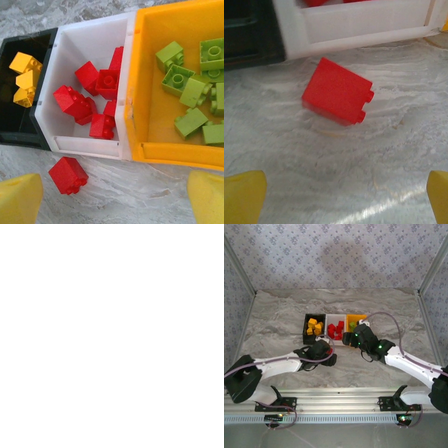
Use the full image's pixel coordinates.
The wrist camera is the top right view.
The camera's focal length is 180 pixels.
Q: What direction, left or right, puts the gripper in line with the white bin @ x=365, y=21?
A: right
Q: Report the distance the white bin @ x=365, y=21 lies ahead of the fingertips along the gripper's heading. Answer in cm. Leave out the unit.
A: 6
